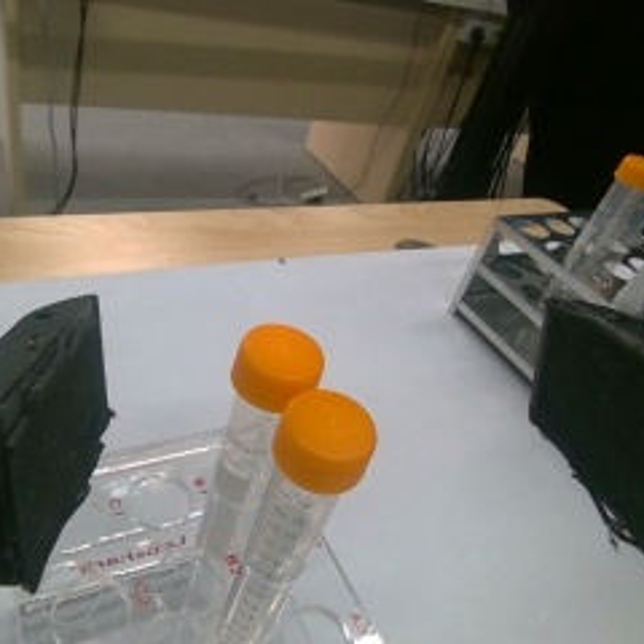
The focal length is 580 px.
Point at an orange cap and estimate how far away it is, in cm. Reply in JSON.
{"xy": [326, 438], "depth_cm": 12.0}
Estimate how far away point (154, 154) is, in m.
2.10
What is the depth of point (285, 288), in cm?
37.3
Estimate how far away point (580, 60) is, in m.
1.26
